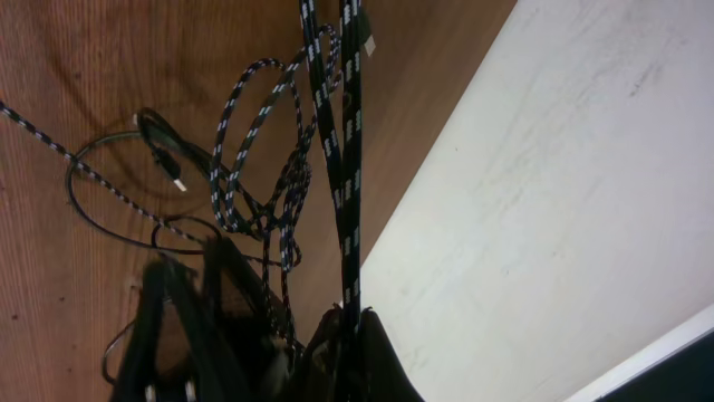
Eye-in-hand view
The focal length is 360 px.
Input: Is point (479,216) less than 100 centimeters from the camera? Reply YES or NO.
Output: YES
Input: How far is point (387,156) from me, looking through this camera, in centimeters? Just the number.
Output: 49.9
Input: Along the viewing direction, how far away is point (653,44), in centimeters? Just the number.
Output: 36.0
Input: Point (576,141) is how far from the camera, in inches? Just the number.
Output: 16.6
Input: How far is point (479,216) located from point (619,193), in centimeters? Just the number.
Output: 17.3
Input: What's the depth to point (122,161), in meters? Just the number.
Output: 0.269
